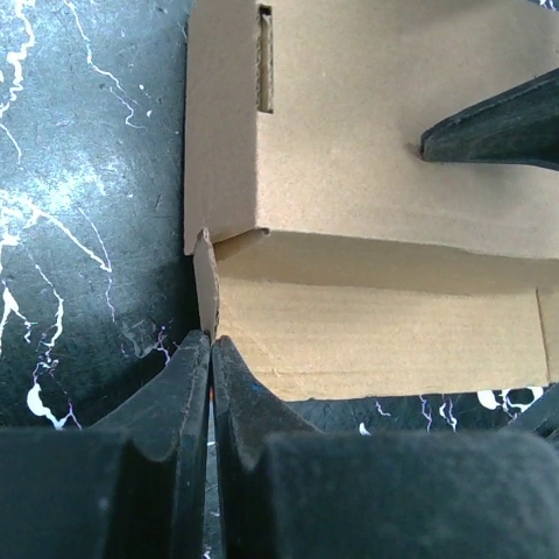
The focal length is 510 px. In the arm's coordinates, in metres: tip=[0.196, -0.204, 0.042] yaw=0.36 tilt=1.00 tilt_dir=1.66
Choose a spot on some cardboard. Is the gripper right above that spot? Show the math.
Cardboard: pixel (389, 262)
Where the gripper would land: (179, 340)
Offset right in the picture ≈ 0.058 m
Offset up in the picture ≈ 0.026 m
Picture right, in the arm's axes = (cos(yaw), sin(yaw)) = (cos(0.36), sin(0.36)) = (0.936, 0.352)
Picture up, in the arm's axes = (-sin(yaw), cos(yaw)) = (-0.352, 0.936)
Move = offset right * picture right + offset up * picture up = 0.058 * (0.936, 0.352) + 0.026 * (-0.352, 0.936) = (0.045, 0.045) m
Target = tip + move = (0.196, -0.204) + (0.045, 0.045) = (0.241, -0.159) m
Length of the move = sqrt(0.045^2 + 0.045^2) = 0.064 m
Lined up (within 0.02 m)? 0.064 >= 0.02, so no
